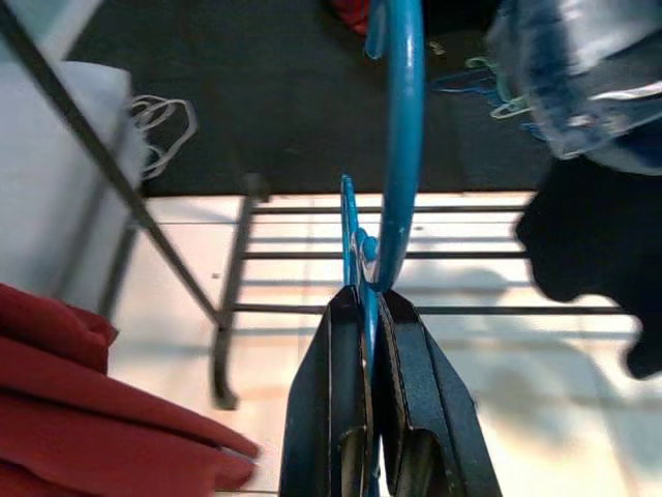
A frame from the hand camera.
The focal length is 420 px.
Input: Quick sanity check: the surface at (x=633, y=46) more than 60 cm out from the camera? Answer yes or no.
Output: No
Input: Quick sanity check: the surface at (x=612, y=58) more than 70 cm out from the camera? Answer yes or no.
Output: No
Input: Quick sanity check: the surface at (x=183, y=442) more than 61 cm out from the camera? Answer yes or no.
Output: No
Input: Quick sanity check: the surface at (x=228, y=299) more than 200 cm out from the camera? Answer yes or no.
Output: No
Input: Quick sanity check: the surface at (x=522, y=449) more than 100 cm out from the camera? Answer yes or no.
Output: No
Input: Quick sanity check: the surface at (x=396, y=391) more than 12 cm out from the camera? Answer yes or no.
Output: No
